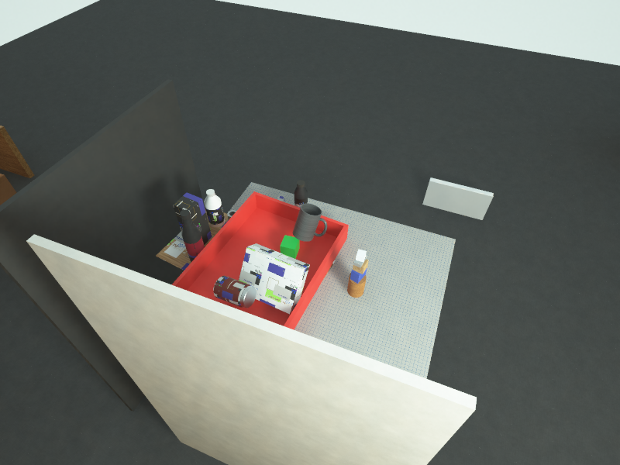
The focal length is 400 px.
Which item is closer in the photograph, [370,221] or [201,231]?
[201,231]

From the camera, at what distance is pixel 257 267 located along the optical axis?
1273 mm

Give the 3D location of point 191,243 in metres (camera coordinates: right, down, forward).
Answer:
(-0.392, 0.037, 1.344)

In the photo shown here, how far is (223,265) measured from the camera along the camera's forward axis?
1.428 metres

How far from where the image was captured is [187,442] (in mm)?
1781

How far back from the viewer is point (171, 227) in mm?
1794

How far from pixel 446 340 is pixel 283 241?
1.262 m

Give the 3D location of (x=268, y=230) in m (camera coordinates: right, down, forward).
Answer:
(-0.158, -0.007, 1.543)

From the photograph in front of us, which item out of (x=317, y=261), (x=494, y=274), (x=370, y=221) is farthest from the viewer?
(x=494, y=274)

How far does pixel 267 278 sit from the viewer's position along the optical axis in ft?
4.154

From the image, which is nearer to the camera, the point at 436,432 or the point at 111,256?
the point at 436,432

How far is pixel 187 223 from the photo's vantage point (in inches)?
50.95

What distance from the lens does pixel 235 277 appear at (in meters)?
1.394

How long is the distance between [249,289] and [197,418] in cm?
52.0

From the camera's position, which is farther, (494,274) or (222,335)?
(494,274)

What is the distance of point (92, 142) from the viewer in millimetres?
1259

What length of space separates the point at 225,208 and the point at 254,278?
65.92 inches

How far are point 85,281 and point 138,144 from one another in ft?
2.435

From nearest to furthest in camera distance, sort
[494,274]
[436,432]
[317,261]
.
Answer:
[436,432]
[317,261]
[494,274]

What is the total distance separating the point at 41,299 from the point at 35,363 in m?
1.132

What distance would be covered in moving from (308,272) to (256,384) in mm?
562

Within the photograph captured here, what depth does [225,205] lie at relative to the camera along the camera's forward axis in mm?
2893

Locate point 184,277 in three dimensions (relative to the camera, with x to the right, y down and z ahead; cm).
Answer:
(-40.8, 14.7, 131.2)
